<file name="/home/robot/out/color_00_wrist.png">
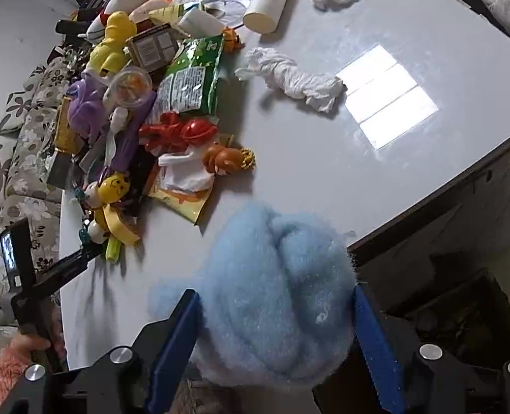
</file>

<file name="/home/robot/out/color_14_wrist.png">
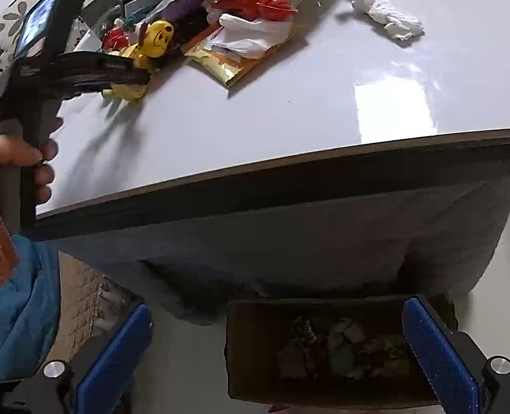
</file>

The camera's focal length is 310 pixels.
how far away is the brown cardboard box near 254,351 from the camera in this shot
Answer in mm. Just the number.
590

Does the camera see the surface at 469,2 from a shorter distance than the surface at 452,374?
no

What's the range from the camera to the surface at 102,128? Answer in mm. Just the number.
333

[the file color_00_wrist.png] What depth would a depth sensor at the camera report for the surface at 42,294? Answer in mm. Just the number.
310

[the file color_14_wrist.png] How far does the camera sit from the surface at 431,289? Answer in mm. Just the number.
574

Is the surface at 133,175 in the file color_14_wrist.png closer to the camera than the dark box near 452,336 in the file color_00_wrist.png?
yes

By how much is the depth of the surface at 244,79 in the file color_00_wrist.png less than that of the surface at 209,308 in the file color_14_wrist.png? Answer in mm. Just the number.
402

